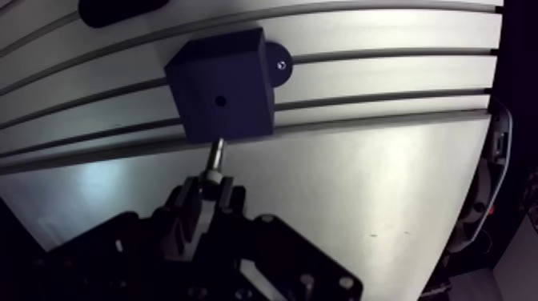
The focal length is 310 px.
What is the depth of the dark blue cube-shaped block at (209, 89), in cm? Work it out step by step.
Actual size ≈ 7.6 cm
Edge pixels: (174, 95), (269, 80)
Size in the image = √((269 − 174)² + (95 − 80)²) = 96 px
Distance from the camera = focal length × actual size / size in the image = 310 × 7.6 / 96 = 24.5 cm
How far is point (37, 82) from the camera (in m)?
0.296
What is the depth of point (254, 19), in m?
0.262
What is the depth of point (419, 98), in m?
0.303
